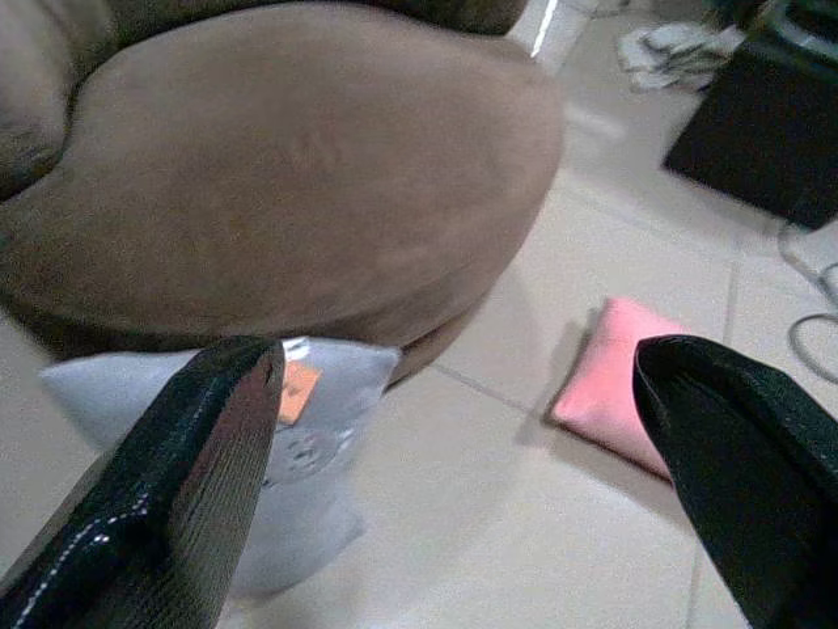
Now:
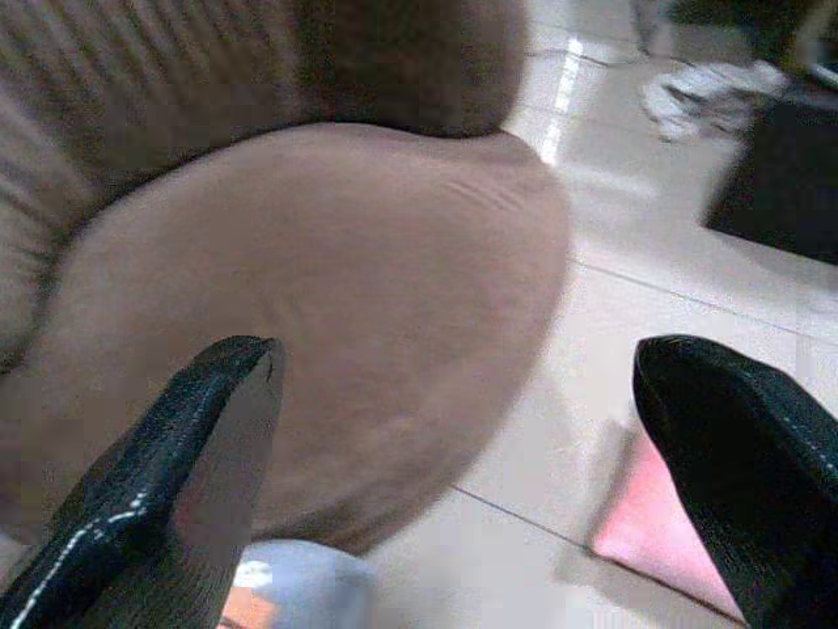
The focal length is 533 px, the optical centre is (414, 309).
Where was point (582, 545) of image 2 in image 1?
[539, 417]
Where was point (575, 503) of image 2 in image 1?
[536, 384]
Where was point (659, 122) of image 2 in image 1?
[632, 73]
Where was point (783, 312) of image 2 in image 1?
[723, 246]
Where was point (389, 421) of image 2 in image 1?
[410, 247]
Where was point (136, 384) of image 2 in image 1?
[178, 190]
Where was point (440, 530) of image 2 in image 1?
[417, 396]
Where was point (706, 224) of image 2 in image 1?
[664, 166]
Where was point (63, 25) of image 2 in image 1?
out of view
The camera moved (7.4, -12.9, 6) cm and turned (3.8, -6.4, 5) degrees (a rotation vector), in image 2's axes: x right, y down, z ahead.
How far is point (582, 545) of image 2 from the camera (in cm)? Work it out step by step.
Same point in image 1: (539, 417)
Lens distortion: small
Without the rotation = (539, 417) rotated by (-3.8, 6.4, -5) degrees = (617, 444)
Shift in y = 444 - 545 = -101 px
Pixels from centre = 444 - 309 = 135 px
Depth = (focal length × move down - pixels from centre × move ahead) / shift = (533 × (-12.9) - 135 × 6) / (-101) = (-6875.7 - 810) / (-101) = -7685.7 / (-101) = 76.1 cm
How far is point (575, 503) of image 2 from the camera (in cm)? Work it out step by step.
Same point in image 1: (536, 384)
Lens distortion: small
Without the rotation = (536, 384) rotated by (-3.8, 6.4, -5) degrees = (610, 409)
Shift in y = 409 - 503 = -94 px
Pixels from centre = 409 - 309 = 100 px
Depth = (focal length × move down - pixels from centre × move ahead) / shift = (533 × (-12.9) - 100 × 6) / (-94) = (-6875.7 - 600) / (-94) = -7475.7 / (-94) = 79.5 cm
